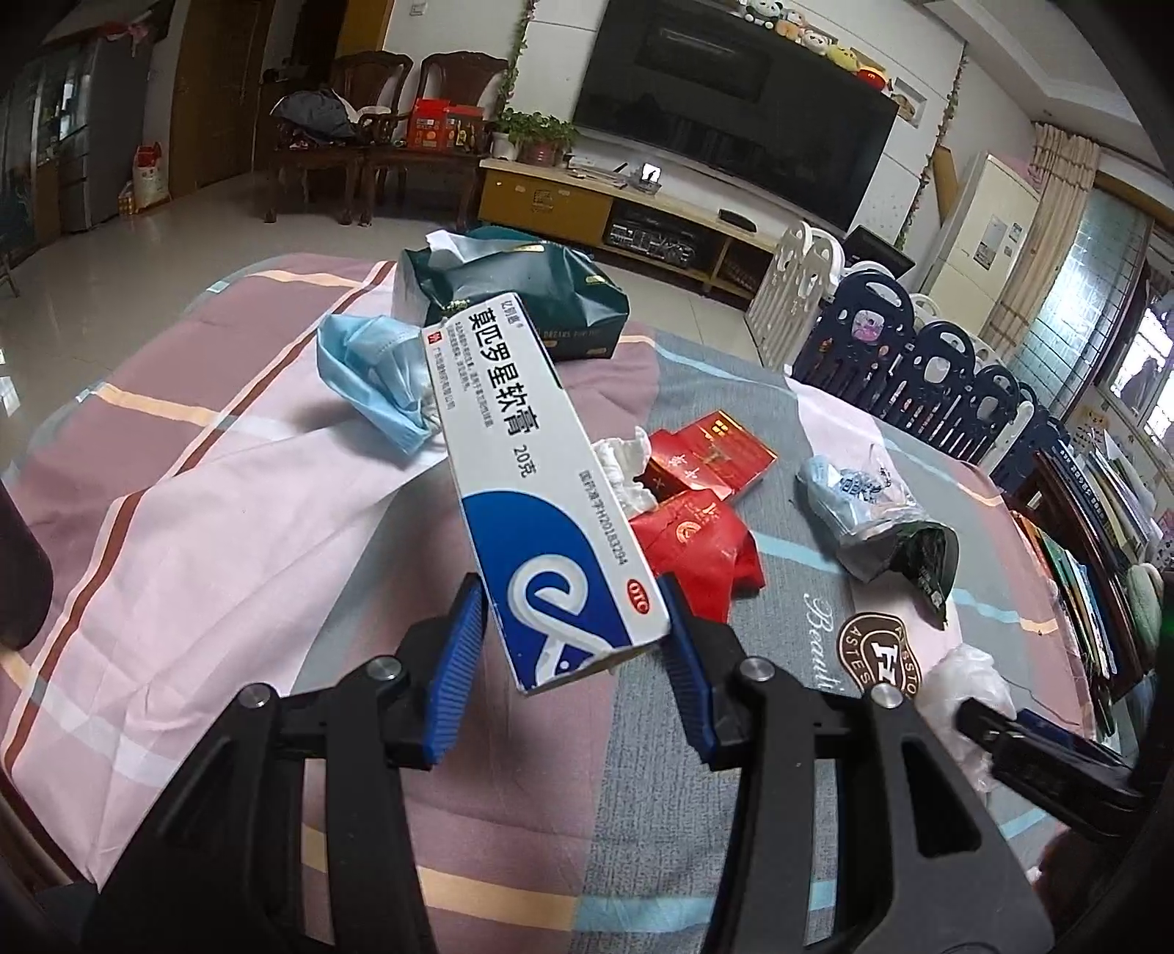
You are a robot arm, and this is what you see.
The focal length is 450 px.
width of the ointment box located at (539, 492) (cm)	3.9
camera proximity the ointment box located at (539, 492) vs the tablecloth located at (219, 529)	ointment box
